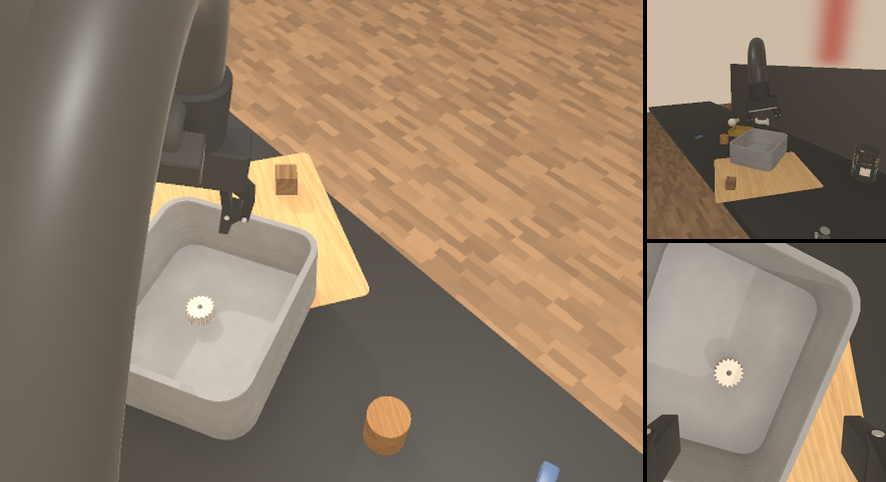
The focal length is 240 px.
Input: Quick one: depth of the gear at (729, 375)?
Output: 0.240 meters.
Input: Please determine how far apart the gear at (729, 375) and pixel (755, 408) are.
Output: 0.053 meters.
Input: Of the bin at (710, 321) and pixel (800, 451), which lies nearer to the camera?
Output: The bin at (710, 321).
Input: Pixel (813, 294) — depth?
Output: 0.254 meters.
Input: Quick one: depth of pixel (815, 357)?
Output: 0.228 meters.
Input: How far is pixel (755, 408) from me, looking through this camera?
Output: 0.269 meters.
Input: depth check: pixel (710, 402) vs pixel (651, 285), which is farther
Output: Pixel (710, 402).
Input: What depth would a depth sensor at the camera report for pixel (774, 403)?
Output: 0.272 meters.
